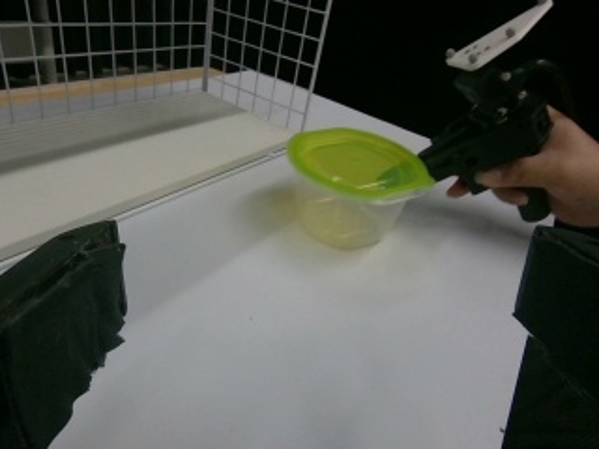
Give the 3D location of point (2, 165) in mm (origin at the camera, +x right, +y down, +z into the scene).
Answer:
(-220, -44, 290)

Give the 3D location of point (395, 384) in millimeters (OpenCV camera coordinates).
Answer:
(53, 88, 224)

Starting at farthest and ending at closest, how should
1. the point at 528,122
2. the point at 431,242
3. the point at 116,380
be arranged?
the point at 431,242 > the point at 528,122 > the point at 116,380

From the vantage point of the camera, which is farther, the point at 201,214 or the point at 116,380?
the point at 201,214

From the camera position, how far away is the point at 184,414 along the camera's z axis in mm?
185

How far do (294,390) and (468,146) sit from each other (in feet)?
0.76

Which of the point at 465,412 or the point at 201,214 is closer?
the point at 465,412

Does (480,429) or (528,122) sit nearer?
(480,429)

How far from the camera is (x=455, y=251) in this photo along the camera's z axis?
35.1cm

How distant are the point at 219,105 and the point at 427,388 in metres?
0.38

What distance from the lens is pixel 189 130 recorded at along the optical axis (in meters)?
0.41

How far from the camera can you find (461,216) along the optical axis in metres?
0.41

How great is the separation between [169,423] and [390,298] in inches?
6.45

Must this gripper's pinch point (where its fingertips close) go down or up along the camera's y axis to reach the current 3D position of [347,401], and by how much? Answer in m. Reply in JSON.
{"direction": "down", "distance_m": 0.083}

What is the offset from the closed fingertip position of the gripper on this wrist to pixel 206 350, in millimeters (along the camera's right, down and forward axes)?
(-55, 60, 102)

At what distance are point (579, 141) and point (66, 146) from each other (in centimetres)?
41.2

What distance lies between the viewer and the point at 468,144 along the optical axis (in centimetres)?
32.4

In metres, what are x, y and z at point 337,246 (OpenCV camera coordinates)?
(0.030, 0.017, 0.318)

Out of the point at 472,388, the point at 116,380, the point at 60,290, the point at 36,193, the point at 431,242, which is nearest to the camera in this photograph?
the point at 60,290

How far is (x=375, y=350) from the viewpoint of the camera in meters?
0.24

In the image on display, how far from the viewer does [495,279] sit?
32.8 cm

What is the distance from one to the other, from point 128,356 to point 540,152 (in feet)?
1.07

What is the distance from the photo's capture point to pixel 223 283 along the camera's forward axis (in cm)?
26.0

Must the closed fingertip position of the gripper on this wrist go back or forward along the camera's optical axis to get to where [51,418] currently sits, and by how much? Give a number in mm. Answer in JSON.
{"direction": "back", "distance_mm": 48}

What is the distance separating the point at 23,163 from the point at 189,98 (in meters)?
0.23

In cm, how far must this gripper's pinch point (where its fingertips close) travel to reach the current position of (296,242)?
20.0

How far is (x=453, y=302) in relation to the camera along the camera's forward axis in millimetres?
294
